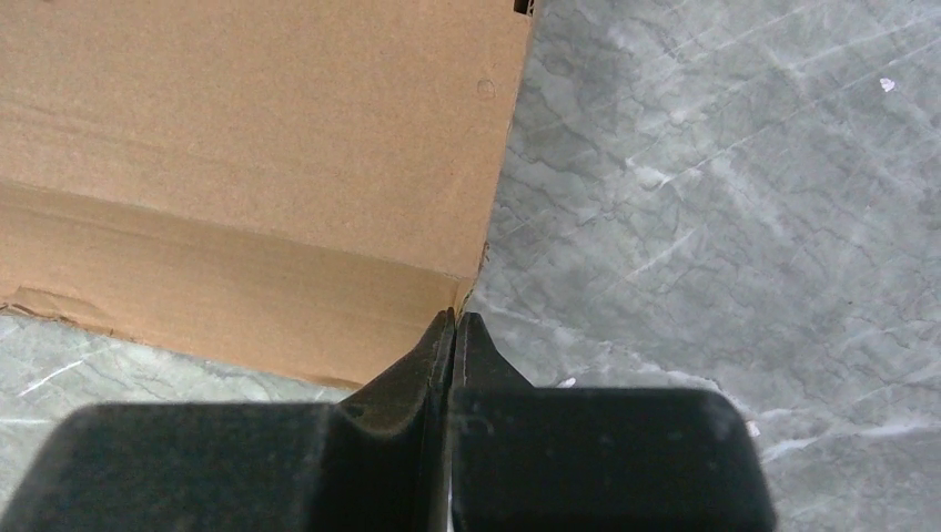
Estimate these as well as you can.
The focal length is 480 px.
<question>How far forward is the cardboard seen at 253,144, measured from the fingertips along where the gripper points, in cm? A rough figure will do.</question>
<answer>Around 1 cm forward.</answer>
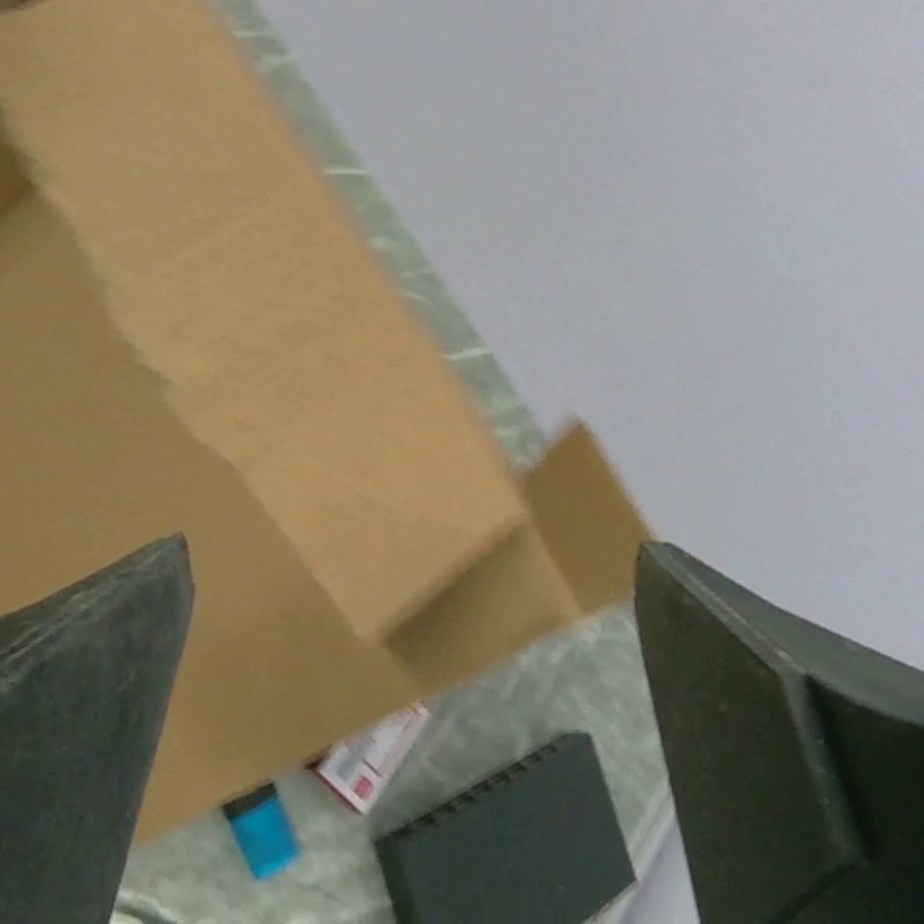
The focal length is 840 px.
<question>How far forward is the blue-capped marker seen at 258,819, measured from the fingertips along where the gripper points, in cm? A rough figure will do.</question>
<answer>Around 5 cm forward.</answer>
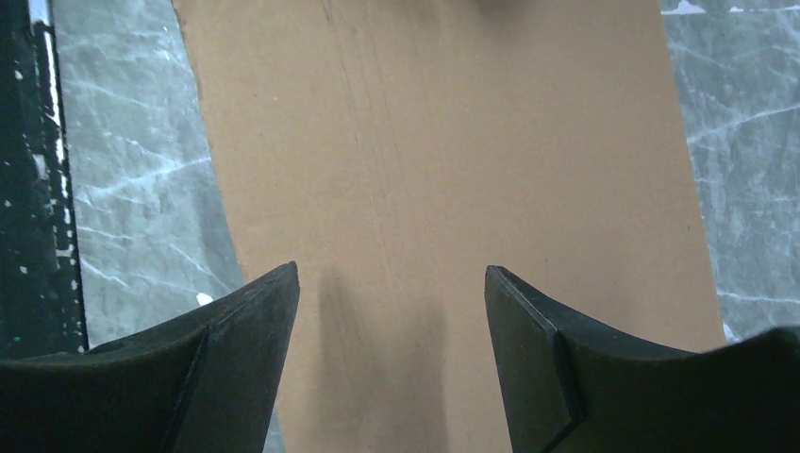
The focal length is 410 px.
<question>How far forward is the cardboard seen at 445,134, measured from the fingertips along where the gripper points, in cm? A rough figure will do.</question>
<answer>Around 7 cm forward.</answer>
